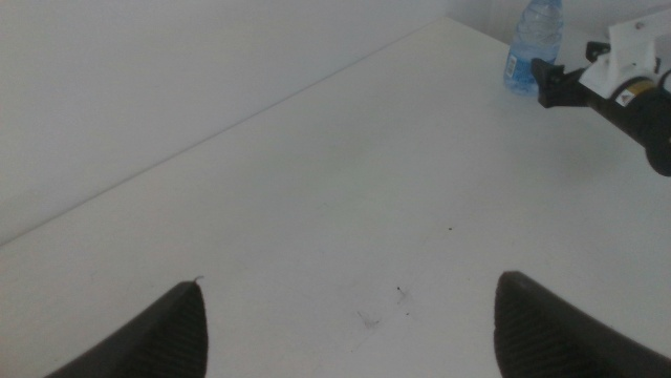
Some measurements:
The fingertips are 34.3cm off the table.
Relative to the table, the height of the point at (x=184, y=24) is 17.2cm.
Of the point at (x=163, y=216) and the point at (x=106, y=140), the point at (x=106, y=140) is higher.
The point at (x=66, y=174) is 5.1cm above the table.
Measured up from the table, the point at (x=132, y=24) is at 19.5cm.
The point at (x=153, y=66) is 13.8cm above the table.
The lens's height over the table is 45.2cm.
